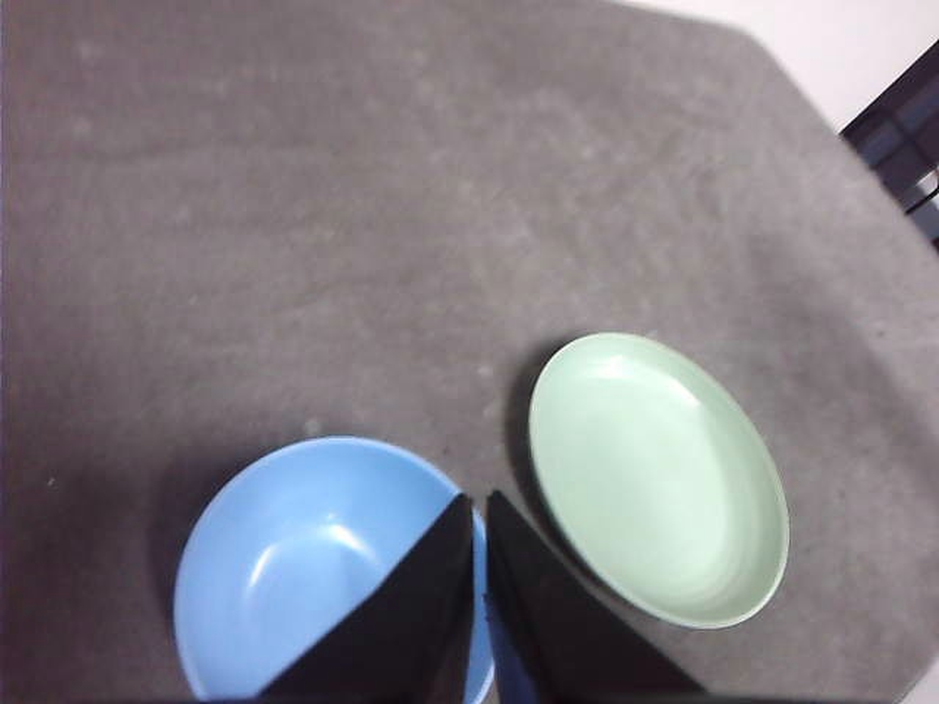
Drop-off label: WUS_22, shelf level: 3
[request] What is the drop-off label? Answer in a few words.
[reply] WUS_22
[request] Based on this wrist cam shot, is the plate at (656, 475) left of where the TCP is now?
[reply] Nope.
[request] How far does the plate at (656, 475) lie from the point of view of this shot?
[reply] 45.3cm.
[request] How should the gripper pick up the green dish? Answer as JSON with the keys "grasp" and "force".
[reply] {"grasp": "pinch the rim", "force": "gentle"}
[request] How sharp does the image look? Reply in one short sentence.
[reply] The image is somewhat soft and grainy.
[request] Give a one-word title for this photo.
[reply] Tableware
